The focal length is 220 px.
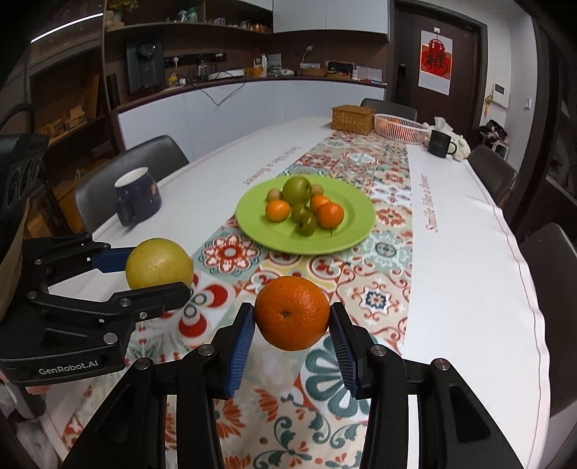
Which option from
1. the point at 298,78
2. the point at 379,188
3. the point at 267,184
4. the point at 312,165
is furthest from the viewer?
the point at 298,78

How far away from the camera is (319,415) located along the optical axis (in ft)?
0.50

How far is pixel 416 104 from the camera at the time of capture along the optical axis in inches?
63.77

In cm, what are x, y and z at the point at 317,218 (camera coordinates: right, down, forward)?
(3.6, -4.3, 31.1)

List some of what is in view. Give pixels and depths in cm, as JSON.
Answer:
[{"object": "dark blue mug", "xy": [139, 194], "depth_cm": 33.1}, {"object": "green plate", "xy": [353, 227], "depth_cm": 31.6}]

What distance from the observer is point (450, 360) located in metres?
0.17

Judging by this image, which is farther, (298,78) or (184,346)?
(298,78)

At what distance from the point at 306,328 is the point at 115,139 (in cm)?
116.3

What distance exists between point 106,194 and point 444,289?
0.71 m

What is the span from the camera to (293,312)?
10.8 cm

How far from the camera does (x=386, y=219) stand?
0.35m

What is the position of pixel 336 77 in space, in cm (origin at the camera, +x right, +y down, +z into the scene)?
(38.9, -149.9, 150.4)

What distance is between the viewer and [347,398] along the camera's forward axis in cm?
16.1

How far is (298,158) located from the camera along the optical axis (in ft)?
1.82

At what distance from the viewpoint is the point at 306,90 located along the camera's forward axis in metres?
1.62

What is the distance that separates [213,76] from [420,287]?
1.56 m

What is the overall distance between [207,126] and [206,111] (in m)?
0.10

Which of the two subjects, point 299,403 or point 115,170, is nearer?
point 299,403
